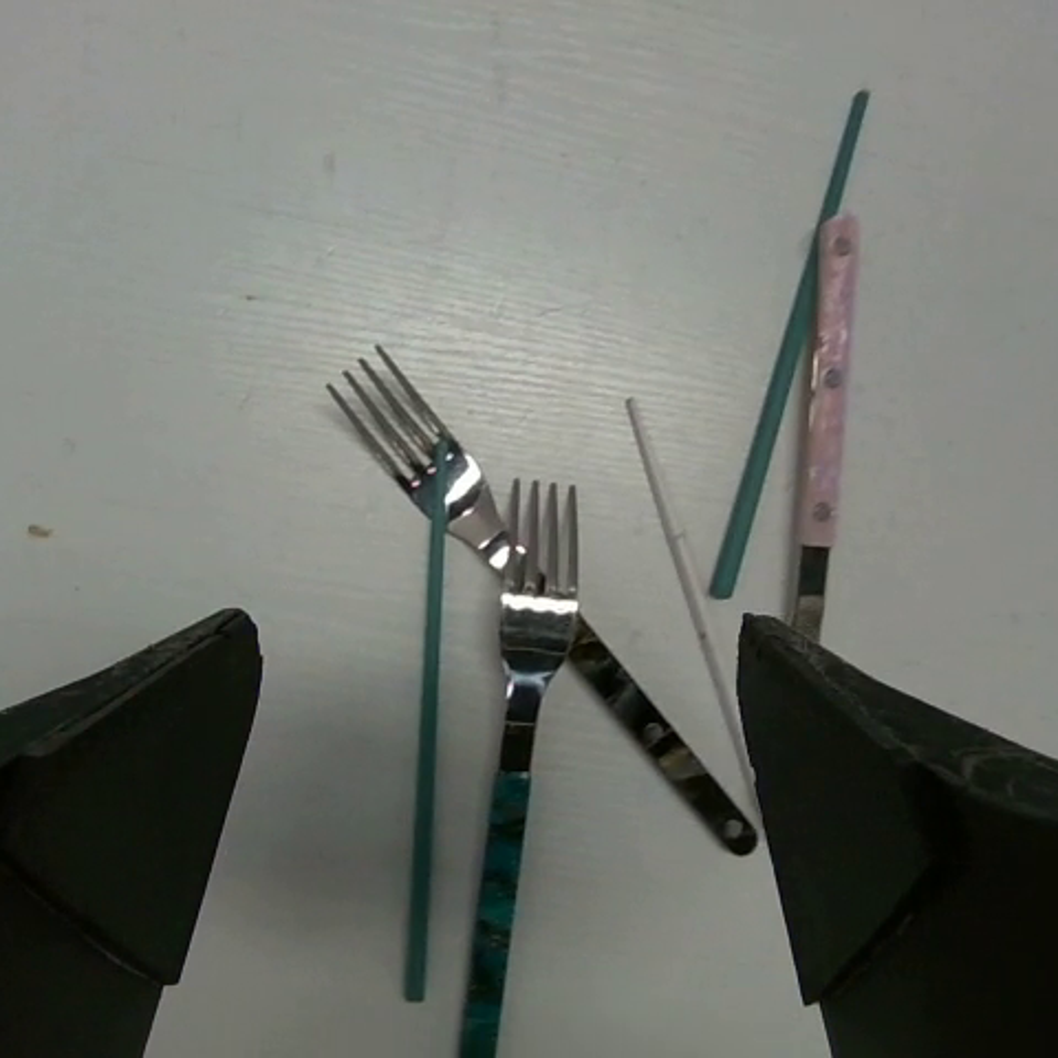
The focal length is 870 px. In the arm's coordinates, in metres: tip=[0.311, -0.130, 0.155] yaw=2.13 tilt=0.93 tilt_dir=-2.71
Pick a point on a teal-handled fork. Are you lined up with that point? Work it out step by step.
Teal-handled fork: pixel (538, 574)
Where the gripper would land if lowered vertically: (438, 599)
Offset right in the picture ≈ 0.034 m
Offset up in the picture ≈ 0.008 m
Picture right, in the arm's axes = (cos(yaw), sin(yaw)) = (cos(2.13), sin(2.13)) = (-0.531, 0.848)
Picture up, in the arm's axes = (-sin(yaw), cos(yaw)) = (-0.848, -0.531)
Move = offset right × picture right + offset up × picture up = 0.034 × (-0.531, 0.848) + 0.008 × (-0.848, -0.531) = (-0.025, 0.025) m
New position = tip + move = (0.311, -0.130) + (-0.025, 0.025) = (0.286, -0.105) m
Length of the move = √((-0.025)² + 0.025²) = 0.035 m
Lined up (within 0.02 m)? 0.035 ≥ 0.02, so no
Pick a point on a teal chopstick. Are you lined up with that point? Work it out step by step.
Teal chopstick: pixel (803, 303)
Where the gripper would land if lowered vertically: (438, 599)
Offset right in the picture ≈ 0.127 m
Offset up in the picture ≈ 0.105 m
Picture right, in the arm's axes = (cos(yaw), sin(yaw)) = (cos(2.13), sin(2.13)) = (-0.531, 0.848)
Picture up, in the arm's axes = (-sin(yaw), cos(yaw)) = (-0.848, -0.531)
Move = offset right × picture right + offset up × picture up = 0.127 × (-0.531, 0.848) + 0.105 × (-0.848, -0.531) = (-0.156, 0.052) m
New position = tip + move = (0.311, -0.130) + (-0.156, 0.052) = (0.155, -0.078) m
Length of the move = √((-0.156)² + 0.052²) = 0.164 m
Lined up (within 0.02 m)? 0.164 ≥ 0.02, so no
